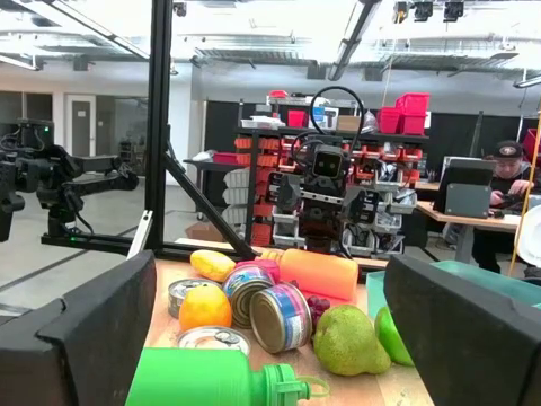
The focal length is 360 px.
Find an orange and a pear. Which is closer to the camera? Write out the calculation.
Orange: at (204, 306), depth ≈ 46.9 cm
Pear: at (349, 351), depth ≈ 40.8 cm
Comparison: 40.8 < 46.9
Closer: pear
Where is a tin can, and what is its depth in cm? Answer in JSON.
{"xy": [249, 280], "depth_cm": 52.3}
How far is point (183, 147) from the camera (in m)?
5.262
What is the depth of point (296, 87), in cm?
516.7
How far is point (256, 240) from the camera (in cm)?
274.5
